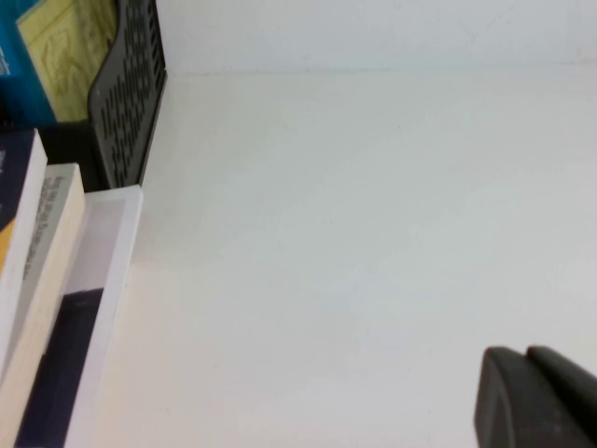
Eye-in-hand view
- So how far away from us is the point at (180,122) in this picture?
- ~49.5 cm
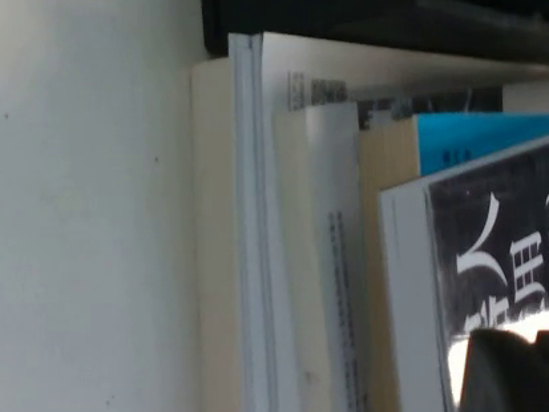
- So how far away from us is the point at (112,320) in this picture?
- ~27.7 cm
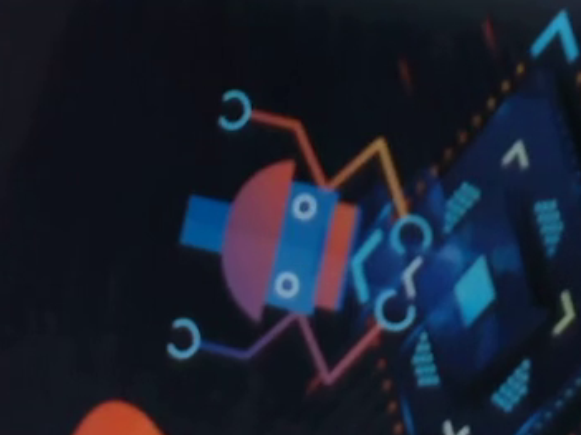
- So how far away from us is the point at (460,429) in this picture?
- ~14.2 cm
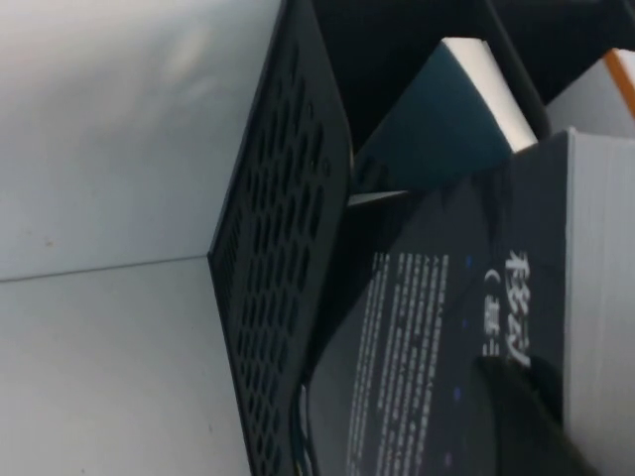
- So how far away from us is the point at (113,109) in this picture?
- ~32.5 cm
